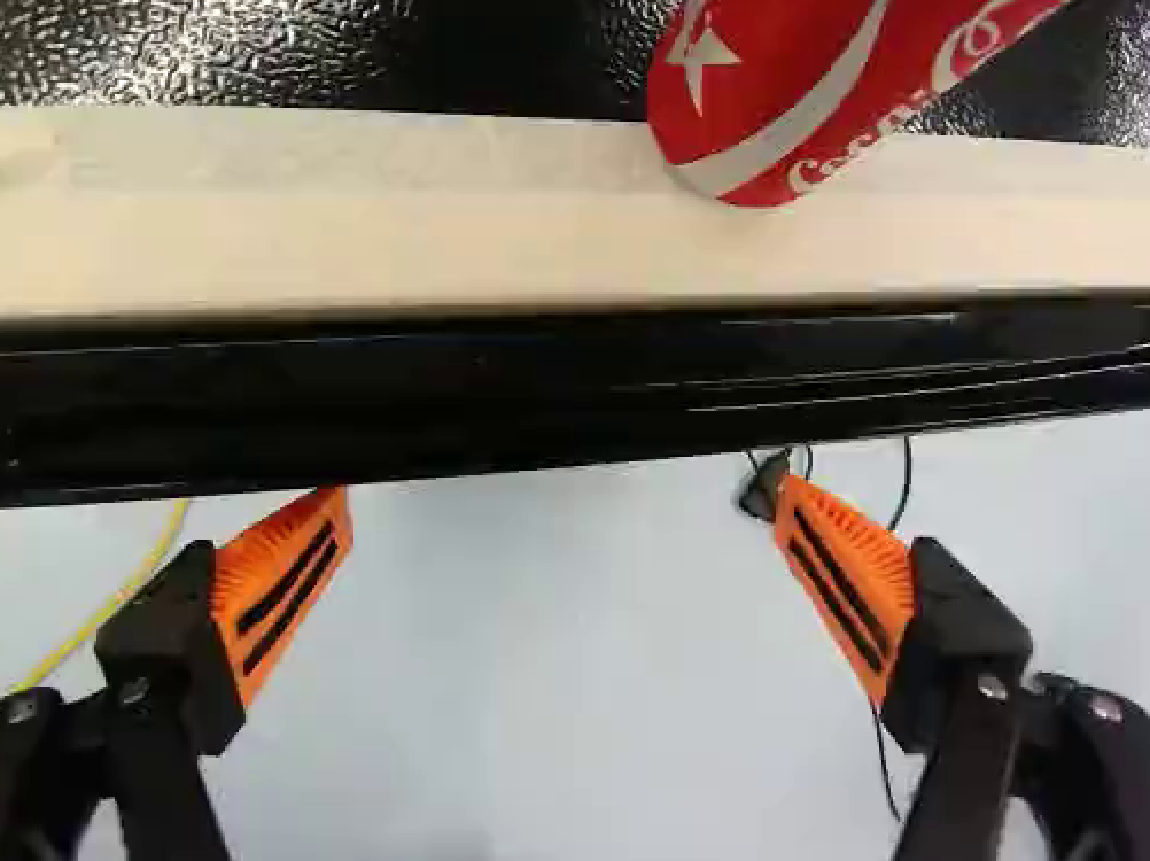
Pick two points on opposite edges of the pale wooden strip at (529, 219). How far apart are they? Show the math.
True size ≈ 5.3 cm
Endpoints: (527, 120), (531, 309)
Size in the image = √((531 − 527)² + (309 − 120)²) = 189 px
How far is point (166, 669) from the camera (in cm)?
10.6
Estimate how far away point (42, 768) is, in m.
0.094
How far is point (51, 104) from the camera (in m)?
0.133
